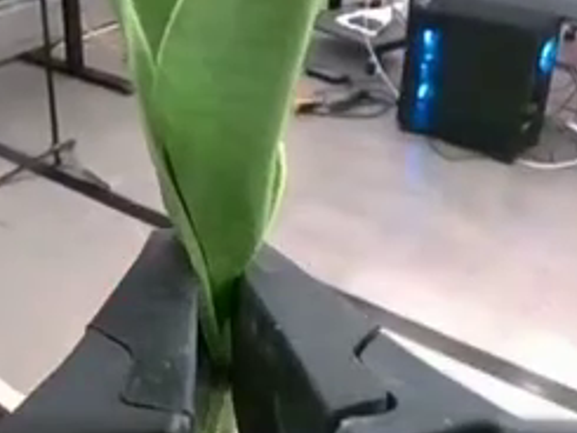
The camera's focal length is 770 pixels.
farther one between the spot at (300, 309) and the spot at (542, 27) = spot at (542, 27)
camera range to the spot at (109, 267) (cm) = 212
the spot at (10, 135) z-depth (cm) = 277
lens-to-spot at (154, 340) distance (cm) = 7
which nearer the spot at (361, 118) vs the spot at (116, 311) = spot at (116, 311)
